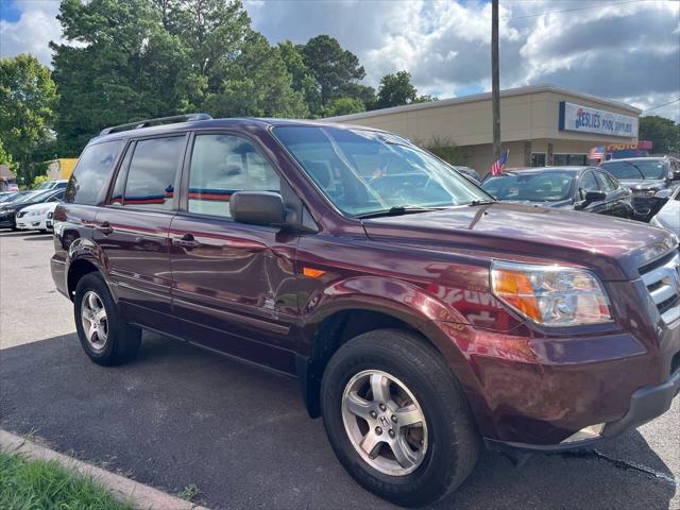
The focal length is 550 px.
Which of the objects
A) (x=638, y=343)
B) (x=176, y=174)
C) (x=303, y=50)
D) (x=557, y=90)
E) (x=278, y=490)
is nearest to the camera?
(x=638, y=343)

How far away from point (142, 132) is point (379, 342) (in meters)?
2.90

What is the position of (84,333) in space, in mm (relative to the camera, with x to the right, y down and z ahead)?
(-2290, 700, 4898)

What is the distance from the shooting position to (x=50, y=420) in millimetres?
3760

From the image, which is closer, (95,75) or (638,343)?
(638,343)

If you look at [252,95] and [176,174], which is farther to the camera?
[252,95]

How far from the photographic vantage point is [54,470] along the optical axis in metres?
2.74

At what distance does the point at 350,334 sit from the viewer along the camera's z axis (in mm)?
3002

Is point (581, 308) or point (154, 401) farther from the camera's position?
point (154, 401)

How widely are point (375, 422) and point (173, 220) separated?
201cm

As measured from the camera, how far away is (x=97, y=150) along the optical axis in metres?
4.97

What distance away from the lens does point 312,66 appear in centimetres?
7806

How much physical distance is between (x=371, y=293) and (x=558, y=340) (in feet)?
2.81

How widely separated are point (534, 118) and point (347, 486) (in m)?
23.8

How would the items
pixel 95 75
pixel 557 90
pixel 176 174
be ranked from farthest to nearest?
pixel 95 75, pixel 557 90, pixel 176 174

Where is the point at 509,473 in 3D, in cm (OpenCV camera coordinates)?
(92, 119, 298)

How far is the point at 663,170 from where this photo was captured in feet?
46.9

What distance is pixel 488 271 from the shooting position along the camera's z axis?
233cm

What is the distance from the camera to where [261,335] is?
3.27 m

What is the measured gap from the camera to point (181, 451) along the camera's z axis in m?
3.29

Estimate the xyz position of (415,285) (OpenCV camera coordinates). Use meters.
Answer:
(0.35, 0.14, 2.50)

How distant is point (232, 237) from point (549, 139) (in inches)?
988

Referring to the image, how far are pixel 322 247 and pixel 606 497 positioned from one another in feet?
6.21
